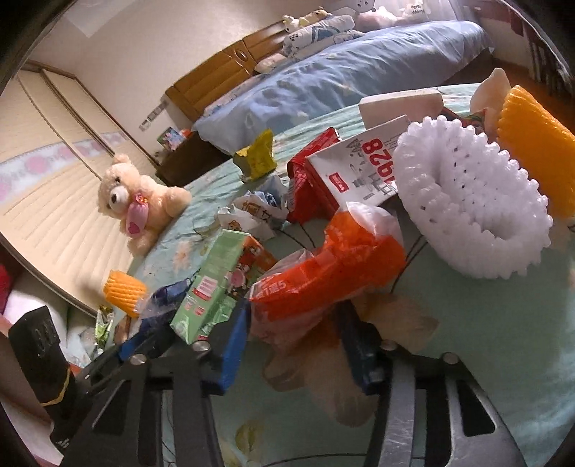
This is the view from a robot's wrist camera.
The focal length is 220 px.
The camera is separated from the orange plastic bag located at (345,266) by 90 millimeters.
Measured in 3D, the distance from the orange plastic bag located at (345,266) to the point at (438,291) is 60 millimeters.
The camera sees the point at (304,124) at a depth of 326 millimeters.
